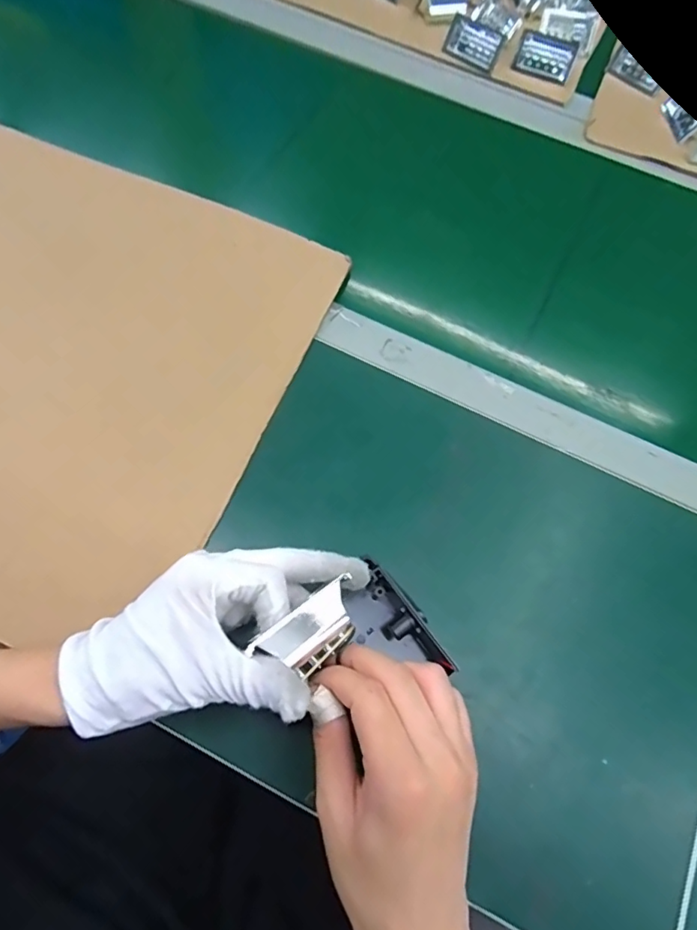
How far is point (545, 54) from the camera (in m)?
0.56
